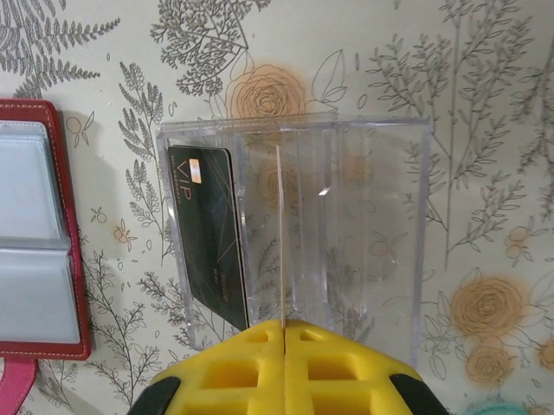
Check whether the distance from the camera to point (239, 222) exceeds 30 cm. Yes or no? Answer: no
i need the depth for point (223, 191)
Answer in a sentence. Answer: Its depth is about 14.0 cm.
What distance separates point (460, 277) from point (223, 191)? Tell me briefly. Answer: 14.7 cm
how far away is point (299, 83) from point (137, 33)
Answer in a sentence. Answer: The distance is about 8.3 cm.
